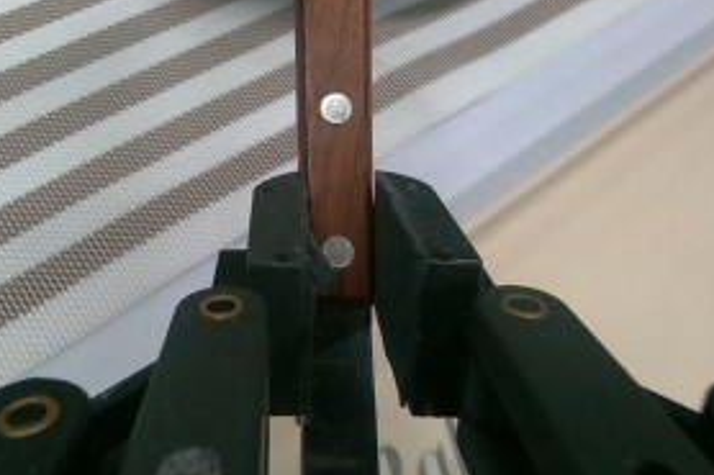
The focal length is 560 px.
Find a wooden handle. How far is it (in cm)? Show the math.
Pixel: (340, 24)
Edges: (299, 103), (369, 102)
Size in pixels = sqrt((369 - 299)^2 + (103 - 102)^2) = 70 px
Actual size ≈ 1.2 cm
Distance from the camera = focal length * actual size / size in pixels = 560 * 1.2 / 70 = 9.6 cm
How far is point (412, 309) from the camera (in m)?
0.079
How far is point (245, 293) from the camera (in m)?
0.075
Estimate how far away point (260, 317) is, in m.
0.071
